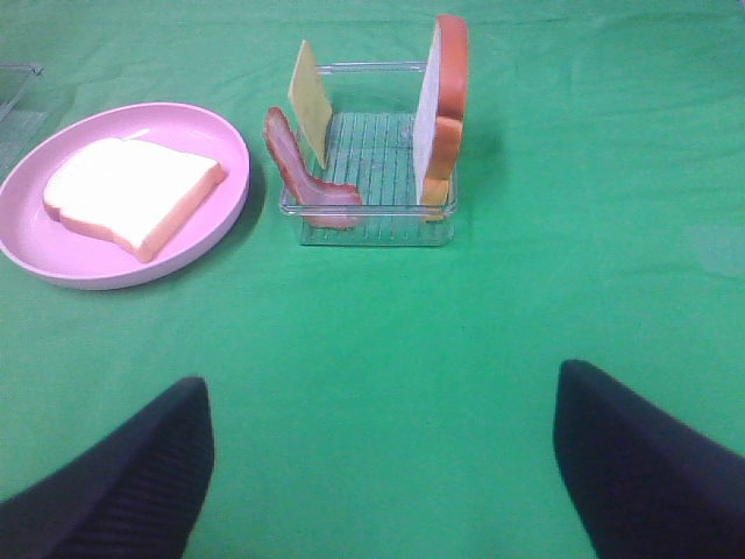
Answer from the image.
From the camera's view, the hand is located, with respect to the bacon strip at pixel (309, 189), on the right.
The gripper backs away from the plate at pixel (68, 259) by moving to the right.
